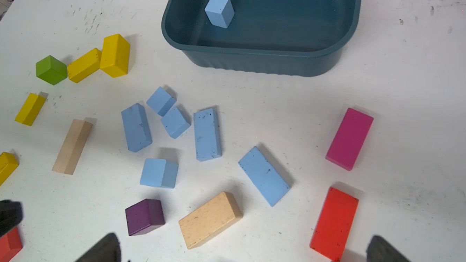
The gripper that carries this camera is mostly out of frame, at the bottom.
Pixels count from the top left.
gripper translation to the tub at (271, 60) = right by 3 centimeters; up by 2 centimeters; forward by 21 centimeters
